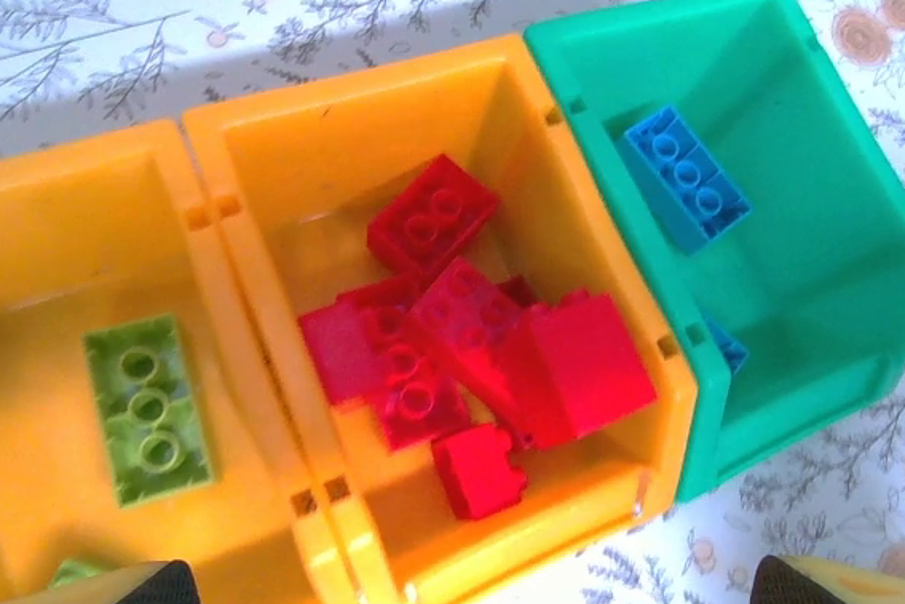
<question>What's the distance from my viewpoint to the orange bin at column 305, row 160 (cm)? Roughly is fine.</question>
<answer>22cm</answer>
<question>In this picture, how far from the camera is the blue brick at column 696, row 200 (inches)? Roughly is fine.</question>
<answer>11in</answer>
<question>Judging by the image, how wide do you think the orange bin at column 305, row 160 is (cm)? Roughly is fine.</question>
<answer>12cm</answer>
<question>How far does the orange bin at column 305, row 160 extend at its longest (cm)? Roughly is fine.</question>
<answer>18cm</answer>
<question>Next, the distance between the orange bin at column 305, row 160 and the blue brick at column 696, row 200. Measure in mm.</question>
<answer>174mm</answer>
